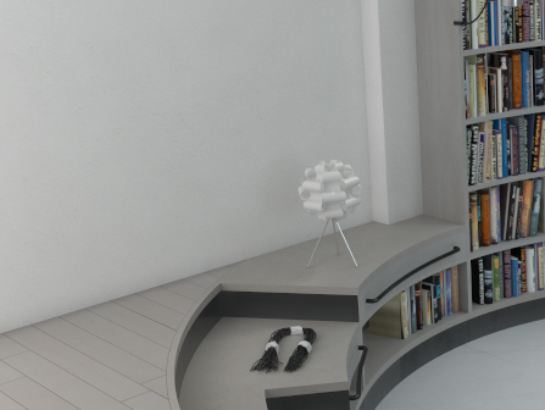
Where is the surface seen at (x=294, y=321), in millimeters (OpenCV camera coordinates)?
(109, 555, 5236)

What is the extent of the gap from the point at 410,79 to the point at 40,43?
2137 mm

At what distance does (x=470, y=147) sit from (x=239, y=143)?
4.29 feet

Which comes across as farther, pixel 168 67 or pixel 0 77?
pixel 168 67

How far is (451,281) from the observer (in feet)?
19.9

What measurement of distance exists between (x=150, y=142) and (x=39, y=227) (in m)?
0.65

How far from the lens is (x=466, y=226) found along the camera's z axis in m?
5.96

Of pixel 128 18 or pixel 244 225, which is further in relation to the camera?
pixel 244 225

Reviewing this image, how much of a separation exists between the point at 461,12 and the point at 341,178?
3.83 ft

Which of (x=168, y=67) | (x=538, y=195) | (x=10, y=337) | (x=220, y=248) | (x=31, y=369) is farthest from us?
(x=538, y=195)

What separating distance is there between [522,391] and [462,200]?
110cm

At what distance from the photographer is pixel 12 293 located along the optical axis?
16.2 feet

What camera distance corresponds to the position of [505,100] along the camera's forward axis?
598 cm

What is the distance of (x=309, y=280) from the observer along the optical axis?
5.27 m

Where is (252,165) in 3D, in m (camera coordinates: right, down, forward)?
(-0.10, -0.21, 5.60)

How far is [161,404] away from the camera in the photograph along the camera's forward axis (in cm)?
406

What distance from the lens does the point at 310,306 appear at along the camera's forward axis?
5.21 meters

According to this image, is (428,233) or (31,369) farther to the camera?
(428,233)

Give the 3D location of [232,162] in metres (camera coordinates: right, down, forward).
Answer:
(-0.20, -0.21, 5.52)

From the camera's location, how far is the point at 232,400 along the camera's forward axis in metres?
4.45

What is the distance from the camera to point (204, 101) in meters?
5.35

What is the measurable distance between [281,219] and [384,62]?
102 cm

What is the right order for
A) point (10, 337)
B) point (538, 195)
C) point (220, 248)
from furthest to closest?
point (538, 195) → point (220, 248) → point (10, 337)
